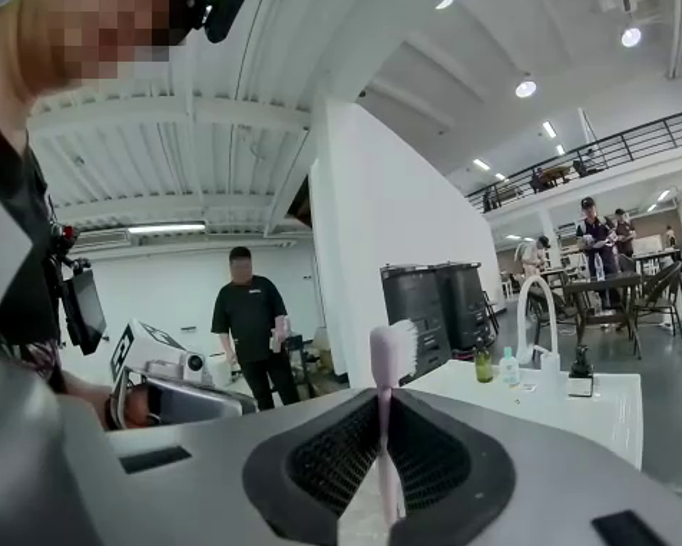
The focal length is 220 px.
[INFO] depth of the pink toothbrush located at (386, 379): 0.095 m
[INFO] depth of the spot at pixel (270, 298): 2.055 m
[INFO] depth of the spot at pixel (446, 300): 1.900 m
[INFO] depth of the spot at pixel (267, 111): 1.614 m
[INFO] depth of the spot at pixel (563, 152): 2.890 m
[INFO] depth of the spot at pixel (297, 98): 1.608 m
